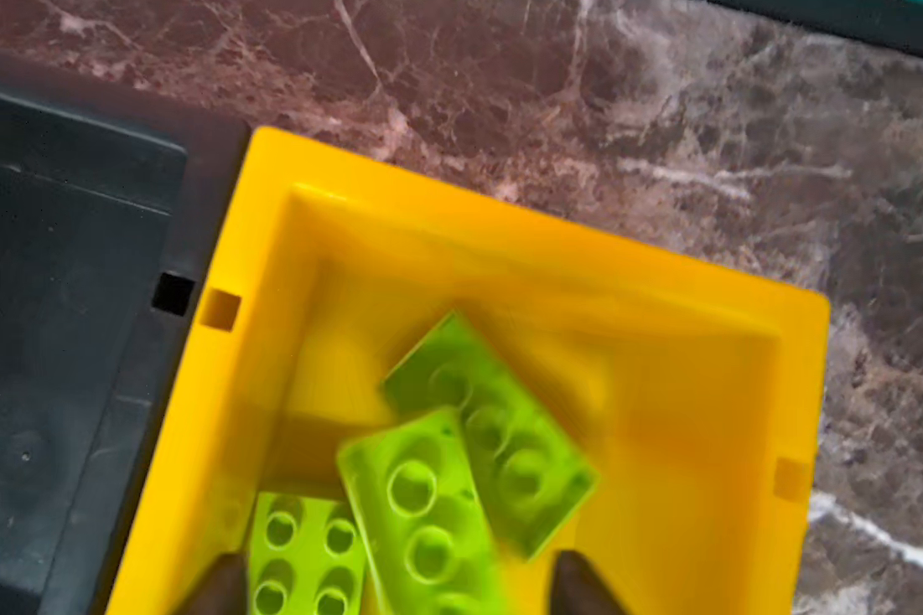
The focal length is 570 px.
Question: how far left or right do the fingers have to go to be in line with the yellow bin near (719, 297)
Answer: 65 millimeters to the right

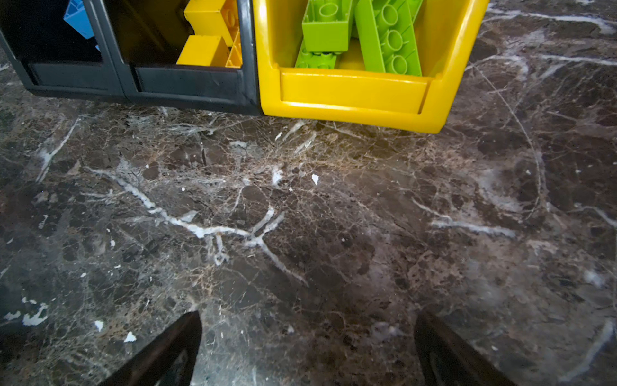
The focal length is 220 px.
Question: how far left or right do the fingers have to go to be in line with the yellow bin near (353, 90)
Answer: 32 millimeters to the right

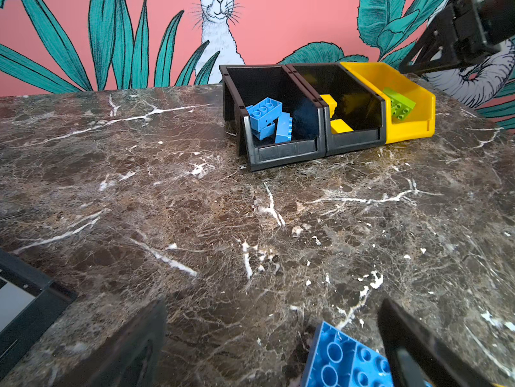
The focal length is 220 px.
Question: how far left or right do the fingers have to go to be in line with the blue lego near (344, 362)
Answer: 62 millimeters to the right

